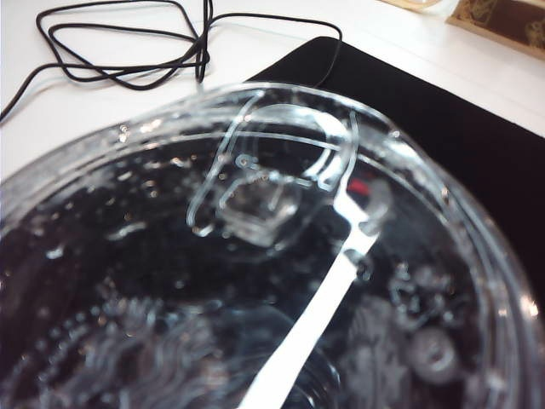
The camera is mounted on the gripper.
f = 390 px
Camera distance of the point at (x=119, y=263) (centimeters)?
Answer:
Roughly 18.7 centimeters from the viewpoint.
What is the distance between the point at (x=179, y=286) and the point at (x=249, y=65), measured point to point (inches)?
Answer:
Just about 7.9 inches.
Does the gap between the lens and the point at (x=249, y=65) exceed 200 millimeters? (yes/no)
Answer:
Yes
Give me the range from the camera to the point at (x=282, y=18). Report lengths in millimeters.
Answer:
Maybe 370 millimeters.
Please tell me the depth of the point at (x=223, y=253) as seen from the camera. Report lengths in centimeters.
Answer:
Roughly 19.7 centimeters.
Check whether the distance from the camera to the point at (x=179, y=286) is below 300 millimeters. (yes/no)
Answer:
Yes
